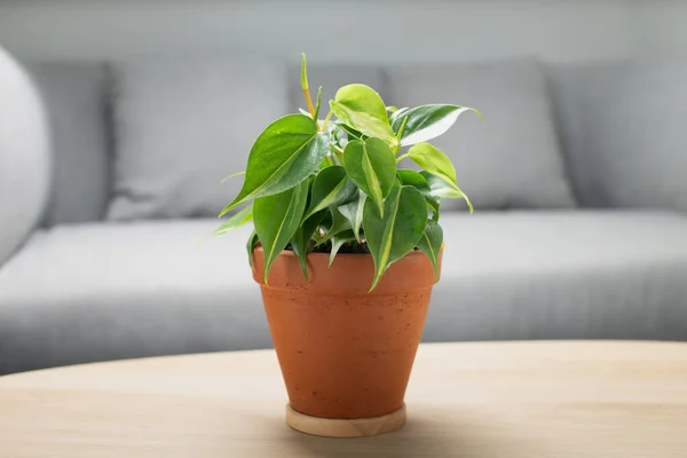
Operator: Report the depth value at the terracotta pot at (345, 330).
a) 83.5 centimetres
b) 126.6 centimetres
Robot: a
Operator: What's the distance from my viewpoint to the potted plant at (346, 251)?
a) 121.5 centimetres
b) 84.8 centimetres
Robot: b
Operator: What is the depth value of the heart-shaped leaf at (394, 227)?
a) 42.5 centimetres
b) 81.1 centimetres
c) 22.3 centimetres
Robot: b
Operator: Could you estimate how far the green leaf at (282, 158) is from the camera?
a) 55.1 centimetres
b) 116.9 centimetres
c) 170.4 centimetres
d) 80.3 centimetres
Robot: d
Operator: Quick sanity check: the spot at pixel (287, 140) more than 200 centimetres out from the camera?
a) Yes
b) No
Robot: b
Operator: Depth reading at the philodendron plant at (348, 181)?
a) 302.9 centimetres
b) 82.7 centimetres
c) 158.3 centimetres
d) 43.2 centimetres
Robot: b
